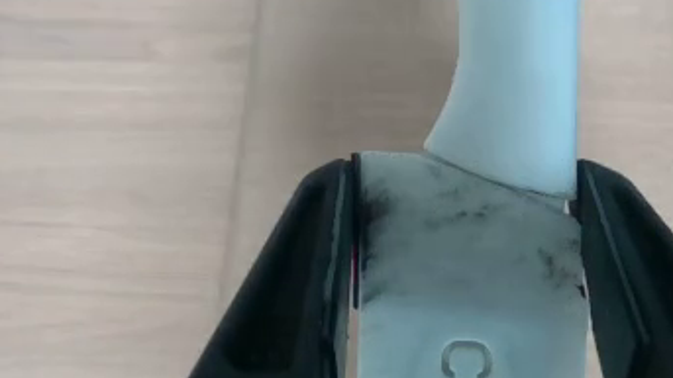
[request] i need the depth for pixel 230,261
Use cm.
[reply] 29.5cm.
[request] camera distance: pixel 69,296 less than pixel 530,371?
[reply] No.
[request] Now find how far pixel 136,114 is from pixel 530,371. Use cm.
[reply] 25.7cm.
